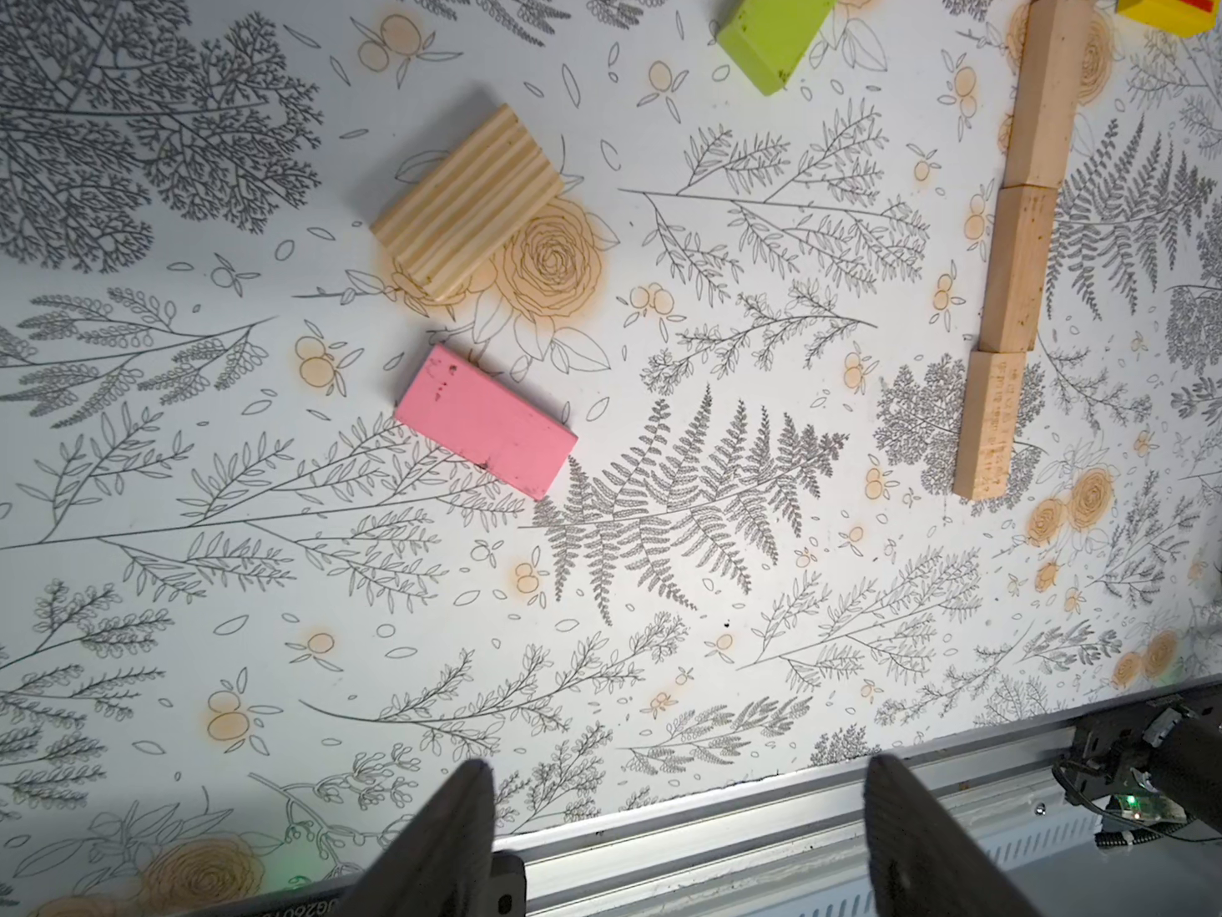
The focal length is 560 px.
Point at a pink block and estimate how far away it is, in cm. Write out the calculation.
Location: (484, 422)
Opposite edges: (413, 378), (561, 469)
Apparent size = sqrt((561 - 413)^2 + (469 - 378)^2) = 174 px
Physical size: about 6.0 cm
Distance = focal length * physical size / apparent size = 560 * 6.0 / 174 = 19.3 cm
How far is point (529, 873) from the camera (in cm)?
27.7
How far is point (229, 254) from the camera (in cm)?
17.9
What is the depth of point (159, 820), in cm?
21.1
